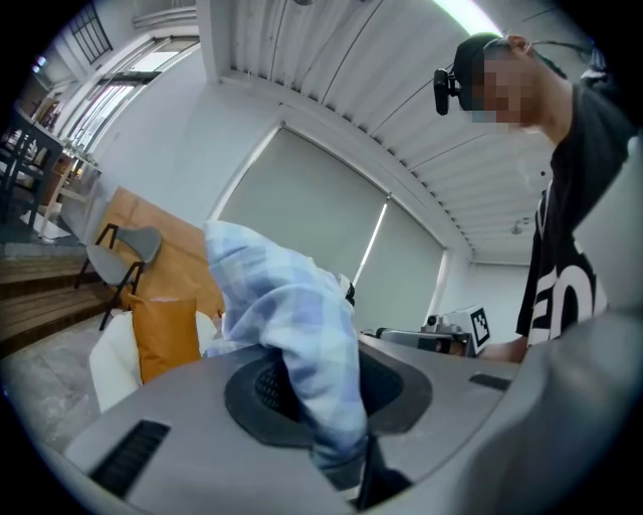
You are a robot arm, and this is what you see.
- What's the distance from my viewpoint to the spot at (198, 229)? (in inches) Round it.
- Estimated at 43 in.
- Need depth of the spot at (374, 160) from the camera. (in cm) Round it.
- I'd say 171 cm.
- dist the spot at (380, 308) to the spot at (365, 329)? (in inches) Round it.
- It's about 14 in.
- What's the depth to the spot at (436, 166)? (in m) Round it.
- 1.52 m.
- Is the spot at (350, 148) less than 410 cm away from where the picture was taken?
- yes
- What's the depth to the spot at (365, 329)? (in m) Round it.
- Approximately 1.94 m.
